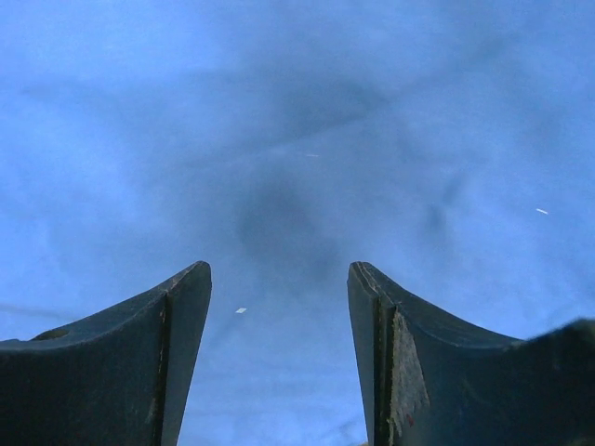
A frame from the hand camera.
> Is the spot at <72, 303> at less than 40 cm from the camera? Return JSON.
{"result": true}
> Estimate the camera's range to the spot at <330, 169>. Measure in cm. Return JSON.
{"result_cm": 16.1}
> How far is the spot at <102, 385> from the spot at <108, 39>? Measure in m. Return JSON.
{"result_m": 0.144}
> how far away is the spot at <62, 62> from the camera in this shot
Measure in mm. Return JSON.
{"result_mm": 157}
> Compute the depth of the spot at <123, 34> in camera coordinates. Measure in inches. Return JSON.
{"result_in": 5.9}
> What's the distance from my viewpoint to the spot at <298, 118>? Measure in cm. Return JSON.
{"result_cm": 15.4}
